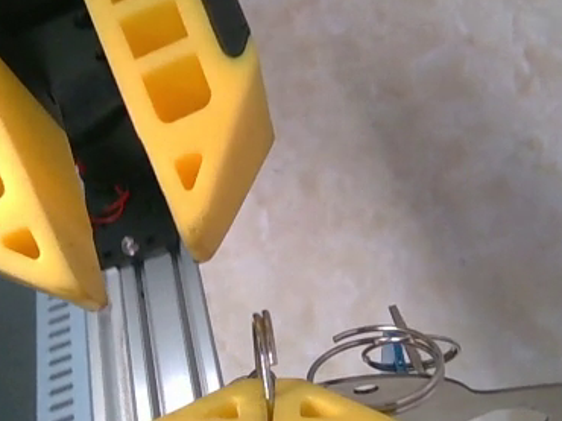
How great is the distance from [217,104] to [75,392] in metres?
0.361

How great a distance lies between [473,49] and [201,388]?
351 mm

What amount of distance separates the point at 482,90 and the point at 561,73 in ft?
0.203

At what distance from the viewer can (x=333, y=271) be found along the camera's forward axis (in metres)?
0.418

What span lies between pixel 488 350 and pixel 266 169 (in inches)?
8.42

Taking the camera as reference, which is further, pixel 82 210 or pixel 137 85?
pixel 82 210

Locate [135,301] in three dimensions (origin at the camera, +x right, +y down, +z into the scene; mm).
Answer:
(-106, 66, 439)

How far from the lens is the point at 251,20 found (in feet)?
1.947

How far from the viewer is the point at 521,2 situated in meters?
0.524

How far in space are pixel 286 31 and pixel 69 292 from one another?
0.508m

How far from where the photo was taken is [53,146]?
0.135 meters

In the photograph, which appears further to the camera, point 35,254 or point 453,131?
point 453,131

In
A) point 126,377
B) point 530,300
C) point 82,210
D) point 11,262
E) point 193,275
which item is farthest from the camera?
point 193,275

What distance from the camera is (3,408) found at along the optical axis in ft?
1.354

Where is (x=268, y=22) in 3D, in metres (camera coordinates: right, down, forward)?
(-0.013, -0.187, 0.585)

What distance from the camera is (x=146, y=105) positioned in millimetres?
102

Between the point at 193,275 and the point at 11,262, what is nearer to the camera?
the point at 11,262

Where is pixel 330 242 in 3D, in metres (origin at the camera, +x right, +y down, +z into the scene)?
(0.035, 0.022, 0.432)

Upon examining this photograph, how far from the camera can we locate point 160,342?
0.417 metres

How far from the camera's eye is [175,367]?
404 mm

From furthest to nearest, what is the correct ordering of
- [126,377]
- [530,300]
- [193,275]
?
1. [193,275]
2. [126,377]
3. [530,300]

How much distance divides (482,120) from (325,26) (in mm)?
184

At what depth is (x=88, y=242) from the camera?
0.123 m
